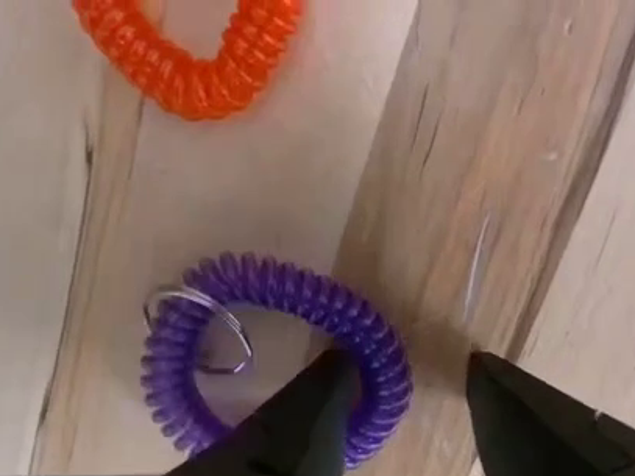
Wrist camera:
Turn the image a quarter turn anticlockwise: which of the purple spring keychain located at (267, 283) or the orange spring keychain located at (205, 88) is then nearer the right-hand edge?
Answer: the purple spring keychain
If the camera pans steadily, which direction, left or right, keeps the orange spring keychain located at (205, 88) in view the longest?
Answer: left
